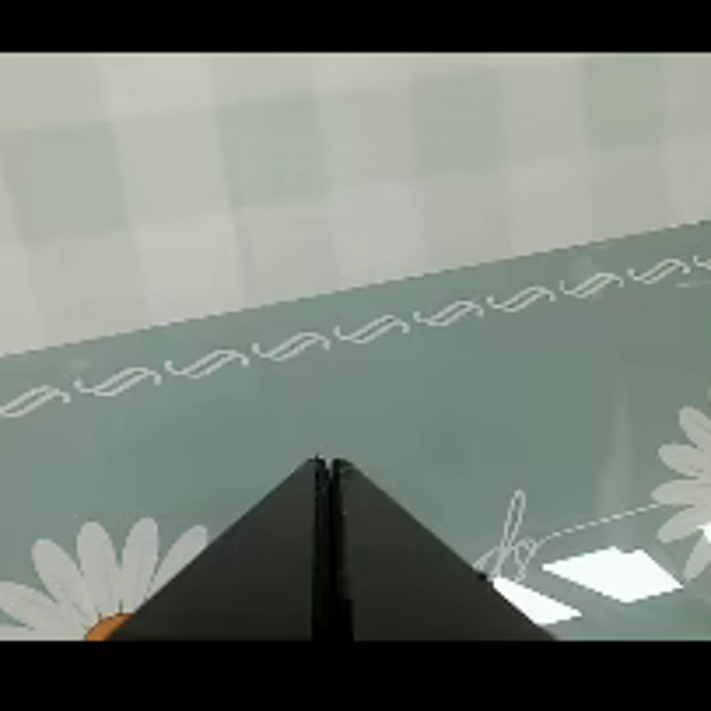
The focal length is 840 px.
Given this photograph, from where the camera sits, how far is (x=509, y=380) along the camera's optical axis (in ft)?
1.230

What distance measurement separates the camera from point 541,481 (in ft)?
1.279

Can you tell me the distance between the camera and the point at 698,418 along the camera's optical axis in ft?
1.342

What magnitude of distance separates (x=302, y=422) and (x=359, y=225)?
0.084 metres

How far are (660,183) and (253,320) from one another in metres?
0.192

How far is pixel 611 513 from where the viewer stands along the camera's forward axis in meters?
0.404

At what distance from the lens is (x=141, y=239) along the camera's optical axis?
1.041ft

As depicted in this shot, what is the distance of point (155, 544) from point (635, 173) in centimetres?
26.0

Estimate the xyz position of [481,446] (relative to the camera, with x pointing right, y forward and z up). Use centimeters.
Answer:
(5.6, 37.7, -4.1)

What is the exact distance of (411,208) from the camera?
346 millimetres

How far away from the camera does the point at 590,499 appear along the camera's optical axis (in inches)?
15.73

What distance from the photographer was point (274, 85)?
0.321 metres

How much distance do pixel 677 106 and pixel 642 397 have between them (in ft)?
0.432

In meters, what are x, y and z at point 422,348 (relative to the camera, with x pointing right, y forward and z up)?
(0.028, 0.360, 0.003)

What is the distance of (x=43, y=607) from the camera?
13.06 inches

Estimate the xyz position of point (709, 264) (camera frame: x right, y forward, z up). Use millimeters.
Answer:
(164, 394, 42)

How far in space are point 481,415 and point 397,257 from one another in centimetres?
8.1

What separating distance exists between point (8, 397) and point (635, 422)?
0.906 ft
